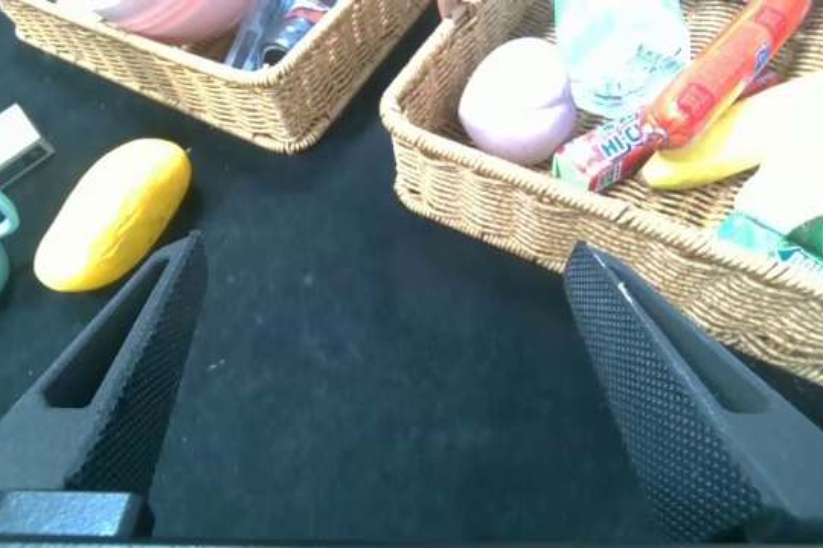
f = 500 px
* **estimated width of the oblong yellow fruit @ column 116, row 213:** 59 millimetres
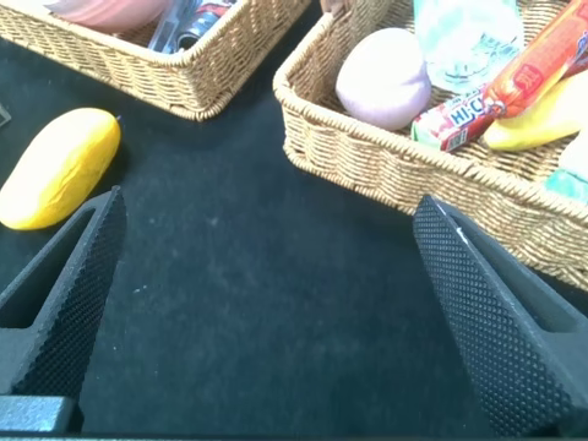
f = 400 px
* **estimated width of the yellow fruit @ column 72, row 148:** 57 millimetres
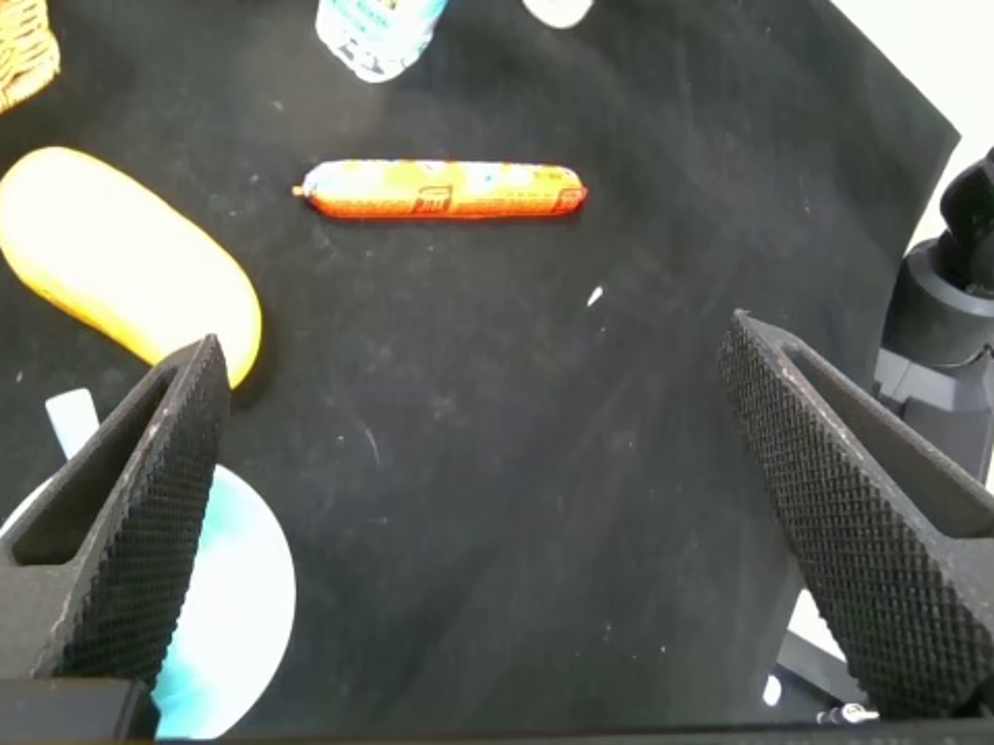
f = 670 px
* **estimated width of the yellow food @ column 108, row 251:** 57 millimetres
